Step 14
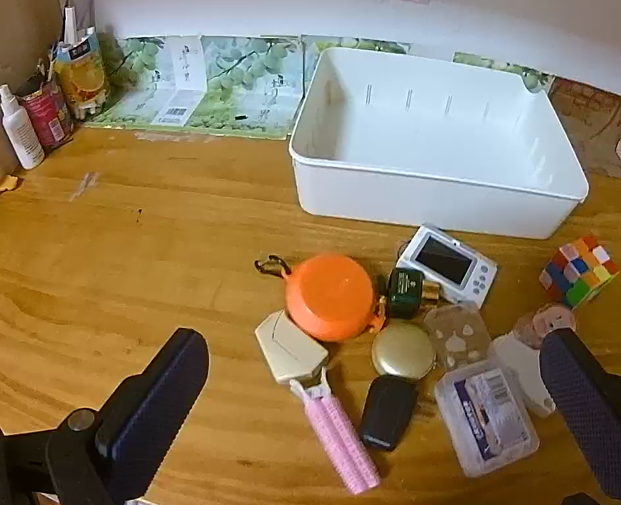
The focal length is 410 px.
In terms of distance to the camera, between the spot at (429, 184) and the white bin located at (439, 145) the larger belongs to the white bin located at (439, 145).
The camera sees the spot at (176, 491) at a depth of 26.8 centimetres.
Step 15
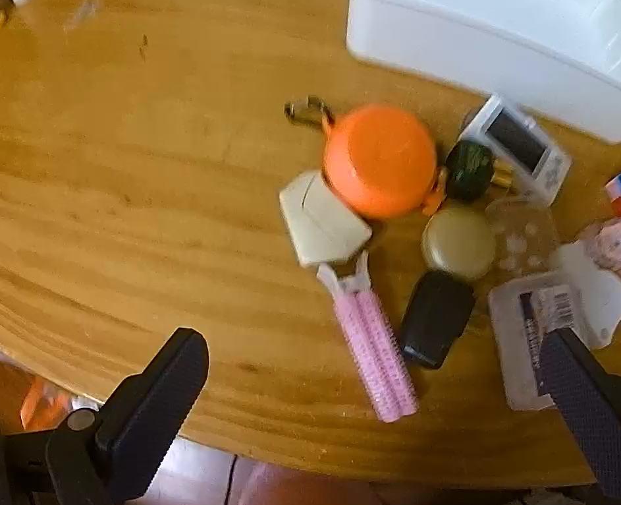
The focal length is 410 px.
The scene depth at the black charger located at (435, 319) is 23.3 centimetres.
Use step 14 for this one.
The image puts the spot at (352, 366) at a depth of 33.3 centimetres.
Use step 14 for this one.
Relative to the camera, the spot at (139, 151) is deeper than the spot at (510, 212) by 13.5 centimetres.
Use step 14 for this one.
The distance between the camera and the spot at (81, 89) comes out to 51.2 centimetres.
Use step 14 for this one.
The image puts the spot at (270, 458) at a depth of 28.7 centimetres.
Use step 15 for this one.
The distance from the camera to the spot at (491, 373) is 24.7 centimetres.
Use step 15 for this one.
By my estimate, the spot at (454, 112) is 30.6 centimetres from the camera.
